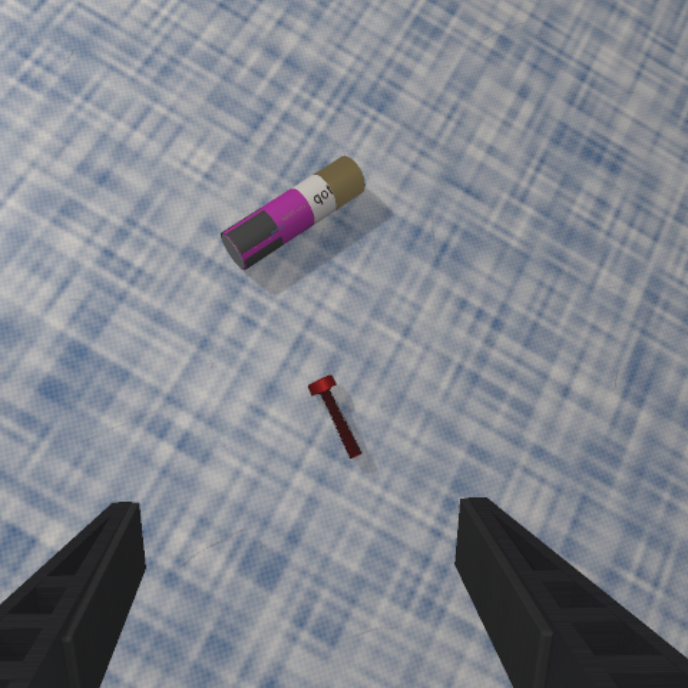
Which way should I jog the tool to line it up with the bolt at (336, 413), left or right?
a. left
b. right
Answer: b
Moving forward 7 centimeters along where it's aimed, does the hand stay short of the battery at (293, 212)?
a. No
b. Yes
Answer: b
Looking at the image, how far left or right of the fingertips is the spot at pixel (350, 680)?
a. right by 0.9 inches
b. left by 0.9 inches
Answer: a
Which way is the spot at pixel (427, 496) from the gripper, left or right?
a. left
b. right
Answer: b
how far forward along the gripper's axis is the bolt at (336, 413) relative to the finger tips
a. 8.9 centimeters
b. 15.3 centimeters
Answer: a
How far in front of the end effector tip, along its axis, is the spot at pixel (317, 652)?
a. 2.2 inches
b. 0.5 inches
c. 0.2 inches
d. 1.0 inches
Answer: a
